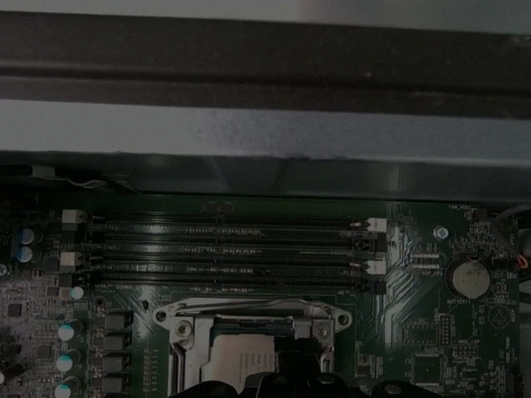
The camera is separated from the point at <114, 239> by 19.4 cm.
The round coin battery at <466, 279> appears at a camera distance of 19.2 cm.
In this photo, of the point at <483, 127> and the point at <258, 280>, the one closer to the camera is the point at <483, 127>.
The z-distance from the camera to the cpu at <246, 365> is 18.4 cm.
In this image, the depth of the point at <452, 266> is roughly 19.6 cm.
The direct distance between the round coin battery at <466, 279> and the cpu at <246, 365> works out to 12.1 cm.
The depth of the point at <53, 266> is 19.5 cm.
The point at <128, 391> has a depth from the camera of 19.0 cm.
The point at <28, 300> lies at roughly 19.3 cm from the camera.
